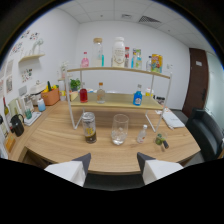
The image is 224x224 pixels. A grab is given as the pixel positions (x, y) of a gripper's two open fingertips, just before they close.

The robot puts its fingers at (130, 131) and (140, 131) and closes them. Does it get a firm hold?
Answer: No

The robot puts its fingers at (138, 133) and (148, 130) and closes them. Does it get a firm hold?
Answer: Yes

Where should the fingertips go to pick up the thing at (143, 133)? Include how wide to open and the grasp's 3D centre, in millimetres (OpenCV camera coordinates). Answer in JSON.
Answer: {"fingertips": [[138, 130], [148, 131]], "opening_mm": 48, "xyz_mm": [146, 86, 382]}

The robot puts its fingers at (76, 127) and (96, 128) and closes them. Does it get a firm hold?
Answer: No

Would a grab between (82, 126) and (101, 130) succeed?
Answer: No

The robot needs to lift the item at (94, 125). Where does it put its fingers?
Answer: [[79, 122], [97, 120]]

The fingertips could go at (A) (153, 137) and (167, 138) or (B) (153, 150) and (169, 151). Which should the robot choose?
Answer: A

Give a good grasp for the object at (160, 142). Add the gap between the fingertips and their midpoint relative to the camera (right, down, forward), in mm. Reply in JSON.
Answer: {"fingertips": [[153, 139], [167, 141]], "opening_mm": 88, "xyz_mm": [250, 143, 384]}

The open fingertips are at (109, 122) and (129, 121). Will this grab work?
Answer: Yes

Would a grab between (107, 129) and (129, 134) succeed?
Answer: No

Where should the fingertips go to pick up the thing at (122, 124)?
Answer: [[110, 123], [130, 125]]

